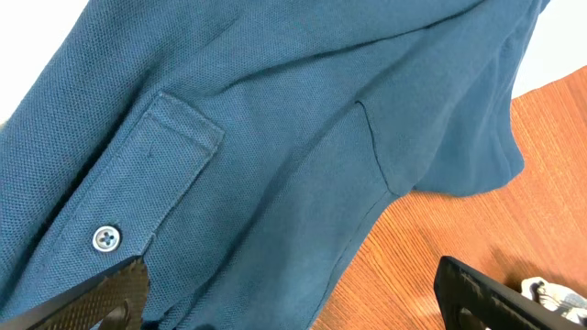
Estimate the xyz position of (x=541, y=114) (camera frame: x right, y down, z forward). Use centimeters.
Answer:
(24.6, -5.2, 29.3)

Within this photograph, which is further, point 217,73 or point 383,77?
point 383,77

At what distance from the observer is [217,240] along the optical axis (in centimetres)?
15.0

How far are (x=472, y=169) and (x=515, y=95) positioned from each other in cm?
9.8

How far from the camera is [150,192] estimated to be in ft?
0.435

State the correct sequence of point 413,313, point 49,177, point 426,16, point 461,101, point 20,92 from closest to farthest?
point 49,177 < point 20,92 < point 426,16 < point 461,101 < point 413,313

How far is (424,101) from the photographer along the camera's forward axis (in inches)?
7.42

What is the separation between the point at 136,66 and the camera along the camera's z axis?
0.414 feet

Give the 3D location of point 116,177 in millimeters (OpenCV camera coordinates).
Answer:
(-77, 5, 128)

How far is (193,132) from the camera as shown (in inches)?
5.50

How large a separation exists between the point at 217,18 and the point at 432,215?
0.724 ft

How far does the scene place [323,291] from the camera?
8.03 inches

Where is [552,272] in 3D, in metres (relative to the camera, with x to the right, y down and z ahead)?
(0.278, 0.115, 0.318)

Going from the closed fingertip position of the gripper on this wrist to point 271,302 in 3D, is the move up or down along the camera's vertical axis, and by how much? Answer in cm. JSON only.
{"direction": "down", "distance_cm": 4.7}

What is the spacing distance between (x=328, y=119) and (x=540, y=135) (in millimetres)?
259

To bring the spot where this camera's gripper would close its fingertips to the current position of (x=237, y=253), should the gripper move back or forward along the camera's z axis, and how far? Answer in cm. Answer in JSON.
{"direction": "forward", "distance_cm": 6.0}

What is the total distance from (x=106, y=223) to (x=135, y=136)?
0.129ft

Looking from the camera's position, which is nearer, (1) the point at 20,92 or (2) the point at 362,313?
(1) the point at 20,92

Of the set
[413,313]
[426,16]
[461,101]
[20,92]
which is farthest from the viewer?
[413,313]

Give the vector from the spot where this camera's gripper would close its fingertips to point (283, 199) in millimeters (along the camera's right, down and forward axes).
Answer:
(-5, -15, 69)

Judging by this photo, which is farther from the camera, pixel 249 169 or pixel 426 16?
pixel 426 16

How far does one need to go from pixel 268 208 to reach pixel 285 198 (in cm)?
1.1

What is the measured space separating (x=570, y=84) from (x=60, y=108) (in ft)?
1.395

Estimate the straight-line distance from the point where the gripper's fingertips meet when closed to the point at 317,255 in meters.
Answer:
0.099

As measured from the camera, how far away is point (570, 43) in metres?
0.280

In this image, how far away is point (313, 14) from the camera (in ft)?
0.518

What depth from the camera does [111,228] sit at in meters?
0.127
